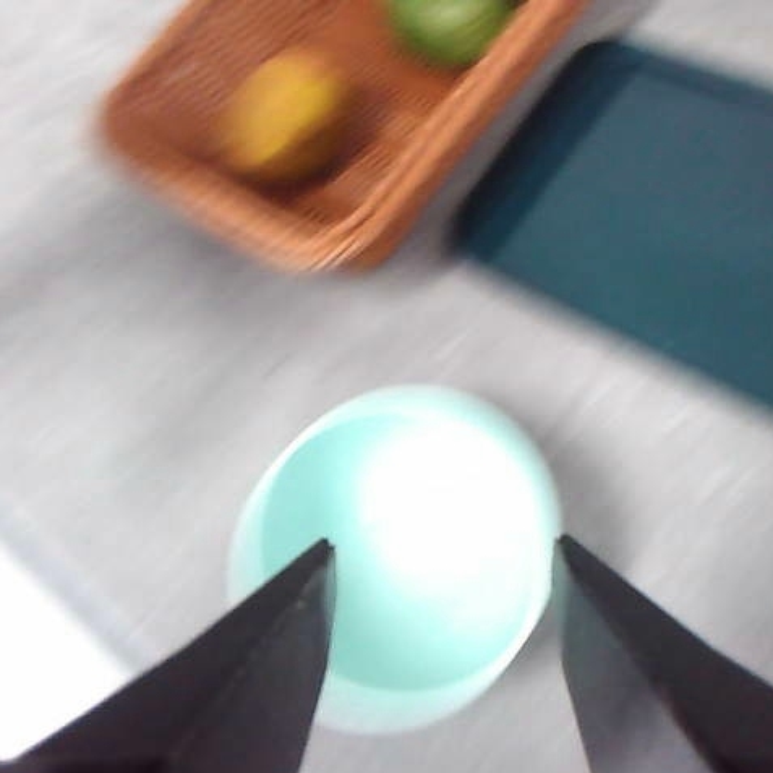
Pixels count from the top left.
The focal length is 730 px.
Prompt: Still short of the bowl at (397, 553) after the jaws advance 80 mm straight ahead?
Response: Yep

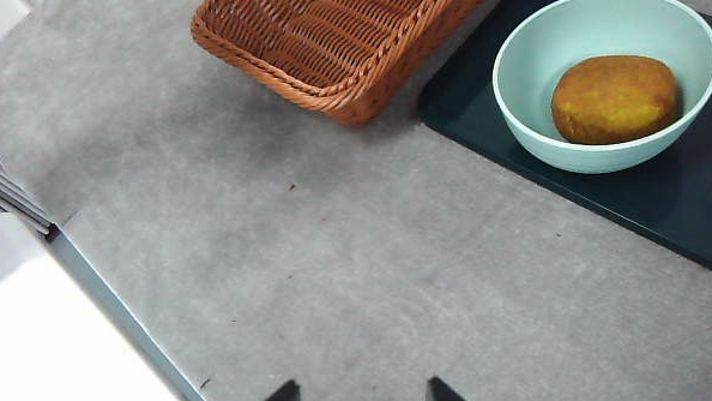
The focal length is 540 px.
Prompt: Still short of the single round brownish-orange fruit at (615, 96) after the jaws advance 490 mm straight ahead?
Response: Nope

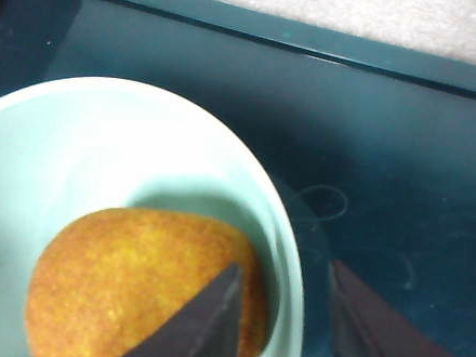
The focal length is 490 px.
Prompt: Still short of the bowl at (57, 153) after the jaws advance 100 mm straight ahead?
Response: Nope

